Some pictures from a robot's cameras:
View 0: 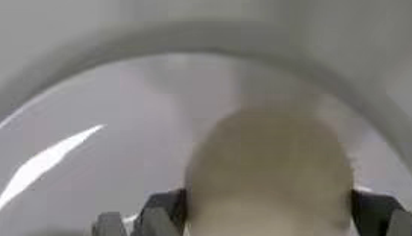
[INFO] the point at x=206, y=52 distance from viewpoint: 13 inches
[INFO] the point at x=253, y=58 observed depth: 13 inches
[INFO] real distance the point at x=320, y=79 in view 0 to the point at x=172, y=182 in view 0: 5 inches
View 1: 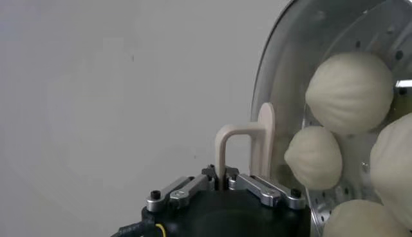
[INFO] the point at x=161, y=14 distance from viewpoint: 18 inches
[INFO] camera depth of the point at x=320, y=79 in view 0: 13 inches
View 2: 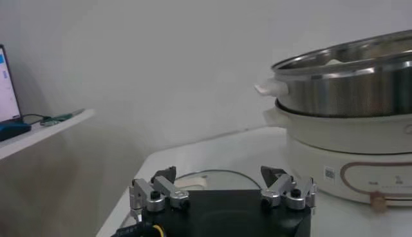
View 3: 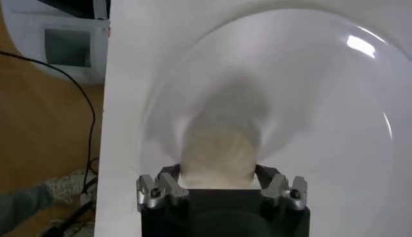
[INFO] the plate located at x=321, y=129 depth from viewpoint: 9 inches
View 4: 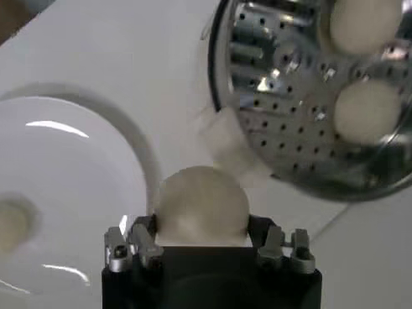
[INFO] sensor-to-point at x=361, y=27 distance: 12 inches
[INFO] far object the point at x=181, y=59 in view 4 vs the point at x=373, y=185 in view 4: the point at x=181, y=59 in view 4
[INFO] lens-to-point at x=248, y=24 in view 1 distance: 19 inches
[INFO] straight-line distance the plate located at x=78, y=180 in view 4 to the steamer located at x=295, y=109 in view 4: 14 inches
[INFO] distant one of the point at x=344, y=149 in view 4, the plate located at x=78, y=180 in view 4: the plate located at x=78, y=180 in view 4
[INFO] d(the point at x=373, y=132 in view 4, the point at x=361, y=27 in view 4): 5 inches
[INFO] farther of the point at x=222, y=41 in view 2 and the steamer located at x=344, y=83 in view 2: the point at x=222, y=41 in view 2
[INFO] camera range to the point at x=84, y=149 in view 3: 39 inches
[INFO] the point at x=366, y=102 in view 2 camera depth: 10 inches
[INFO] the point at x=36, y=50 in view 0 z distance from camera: 13 inches
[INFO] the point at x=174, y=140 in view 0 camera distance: 13 inches
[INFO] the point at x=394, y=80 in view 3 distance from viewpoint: 9 inches
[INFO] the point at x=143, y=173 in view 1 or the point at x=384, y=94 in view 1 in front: the point at x=384, y=94 in view 1
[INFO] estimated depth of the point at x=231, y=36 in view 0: 13 inches
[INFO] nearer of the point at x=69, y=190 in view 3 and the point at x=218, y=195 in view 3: the point at x=218, y=195 in view 3
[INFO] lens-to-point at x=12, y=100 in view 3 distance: 39 inches
